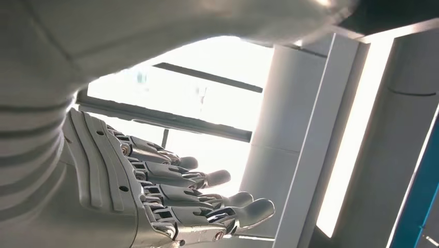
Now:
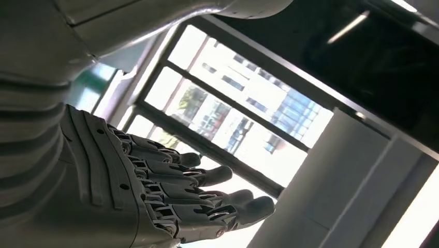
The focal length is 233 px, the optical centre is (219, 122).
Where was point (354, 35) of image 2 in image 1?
out of view
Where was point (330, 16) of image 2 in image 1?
out of view
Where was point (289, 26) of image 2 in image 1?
out of view
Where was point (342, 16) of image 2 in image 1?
out of view
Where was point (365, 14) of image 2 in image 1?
out of view
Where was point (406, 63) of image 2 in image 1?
out of view
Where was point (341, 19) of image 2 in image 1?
out of view
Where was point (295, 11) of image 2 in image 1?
out of view
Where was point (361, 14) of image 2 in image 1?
out of view
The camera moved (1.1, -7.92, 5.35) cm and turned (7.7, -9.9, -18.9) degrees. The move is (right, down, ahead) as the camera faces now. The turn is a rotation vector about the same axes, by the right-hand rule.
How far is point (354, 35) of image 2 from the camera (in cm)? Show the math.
Match in image 1: out of view, so can't triangulate
Estimated depth ≈ 36.5 cm
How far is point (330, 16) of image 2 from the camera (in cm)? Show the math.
Match in image 1: out of view, so can't triangulate
Estimated depth ≈ 36.7 cm
